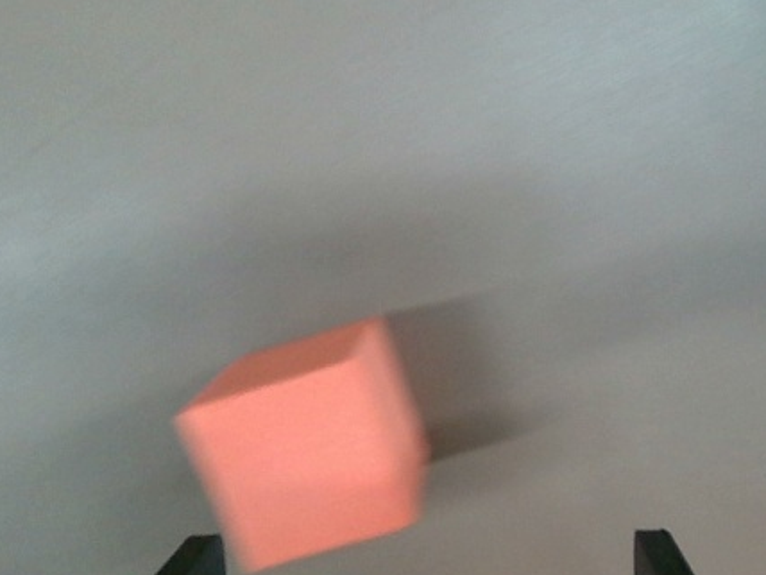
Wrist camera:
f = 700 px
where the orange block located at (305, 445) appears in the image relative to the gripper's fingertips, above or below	above
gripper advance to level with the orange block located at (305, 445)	61 mm
